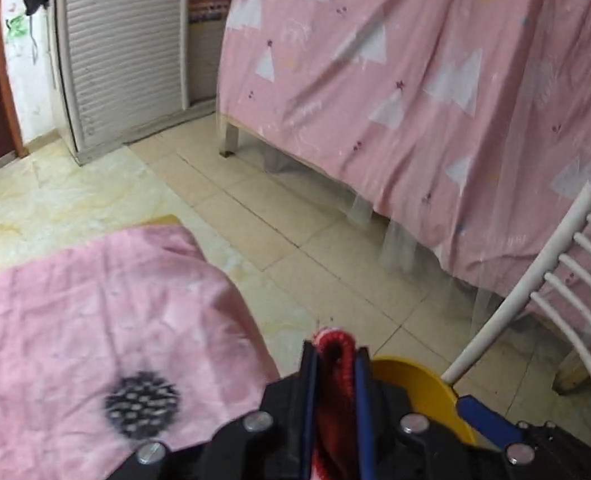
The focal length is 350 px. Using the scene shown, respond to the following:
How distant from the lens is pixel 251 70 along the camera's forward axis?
1.402 meters

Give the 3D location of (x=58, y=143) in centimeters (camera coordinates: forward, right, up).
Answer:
(193.1, -166.5, 71.5)

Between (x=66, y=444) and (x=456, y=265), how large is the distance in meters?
1.147

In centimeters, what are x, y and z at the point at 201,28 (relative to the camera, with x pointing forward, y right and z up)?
(181.8, -61.8, 133.3)

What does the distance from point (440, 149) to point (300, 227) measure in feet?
2.218

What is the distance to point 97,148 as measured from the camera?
176.2cm

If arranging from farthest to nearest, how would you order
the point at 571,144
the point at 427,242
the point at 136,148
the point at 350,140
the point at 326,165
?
the point at 136,148, the point at 326,165, the point at 350,140, the point at 427,242, the point at 571,144

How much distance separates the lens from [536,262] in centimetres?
39.0

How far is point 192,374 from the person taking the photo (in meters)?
0.207

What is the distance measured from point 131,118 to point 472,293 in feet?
6.614

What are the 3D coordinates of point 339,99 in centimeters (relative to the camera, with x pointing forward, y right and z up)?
(120.0, 15.2, 52.1)

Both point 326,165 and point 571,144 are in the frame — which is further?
point 326,165

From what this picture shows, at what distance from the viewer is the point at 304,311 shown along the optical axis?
1.166 m

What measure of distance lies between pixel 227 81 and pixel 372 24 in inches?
30.56

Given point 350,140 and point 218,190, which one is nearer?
point 350,140

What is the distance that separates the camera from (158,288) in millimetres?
253

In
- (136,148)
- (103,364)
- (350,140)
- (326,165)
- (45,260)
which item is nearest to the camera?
(103,364)

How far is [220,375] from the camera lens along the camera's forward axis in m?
0.208

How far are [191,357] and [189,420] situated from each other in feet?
0.143

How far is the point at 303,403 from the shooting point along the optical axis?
82 millimetres

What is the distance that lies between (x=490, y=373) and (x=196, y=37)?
233.9 cm

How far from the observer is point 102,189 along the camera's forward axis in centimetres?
157.9

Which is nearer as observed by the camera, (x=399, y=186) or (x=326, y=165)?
(x=399, y=186)
